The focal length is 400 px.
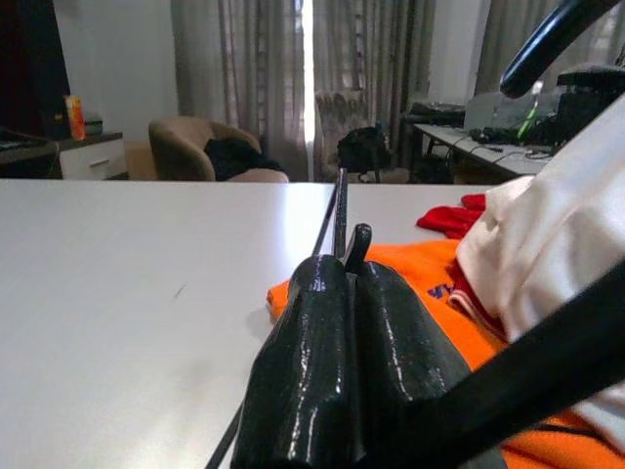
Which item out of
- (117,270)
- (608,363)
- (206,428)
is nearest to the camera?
(608,363)

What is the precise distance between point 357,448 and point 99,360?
25.3cm

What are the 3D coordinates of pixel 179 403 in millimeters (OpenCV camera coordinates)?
(-79, 97, 228)

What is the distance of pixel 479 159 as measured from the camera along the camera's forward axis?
1139mm

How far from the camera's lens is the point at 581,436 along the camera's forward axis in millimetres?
159

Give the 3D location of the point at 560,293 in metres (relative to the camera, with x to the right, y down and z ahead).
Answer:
(0.109, 0.027, 0.177)

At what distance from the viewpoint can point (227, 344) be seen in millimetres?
281

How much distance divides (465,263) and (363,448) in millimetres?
225

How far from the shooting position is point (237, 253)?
0.431 meters

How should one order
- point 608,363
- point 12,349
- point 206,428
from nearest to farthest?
point 608,363 → point 206,428 → point 12,349

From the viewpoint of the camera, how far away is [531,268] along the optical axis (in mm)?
203

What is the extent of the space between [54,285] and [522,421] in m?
0.396

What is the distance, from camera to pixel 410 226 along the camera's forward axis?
0.531 m

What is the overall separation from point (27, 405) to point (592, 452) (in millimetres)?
278

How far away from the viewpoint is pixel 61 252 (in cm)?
42.3

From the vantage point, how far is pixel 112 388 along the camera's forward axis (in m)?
0.237

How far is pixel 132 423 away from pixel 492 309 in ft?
0.695

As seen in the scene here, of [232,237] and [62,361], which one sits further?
[232,237]

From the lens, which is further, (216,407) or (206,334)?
(206,334)

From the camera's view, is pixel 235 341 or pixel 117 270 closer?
pixel 235 341

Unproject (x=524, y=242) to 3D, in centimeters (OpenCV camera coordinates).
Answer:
(11.4, 0.5, 21.7)

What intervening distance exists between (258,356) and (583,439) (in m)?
0.158

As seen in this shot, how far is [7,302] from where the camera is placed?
0.326 meters
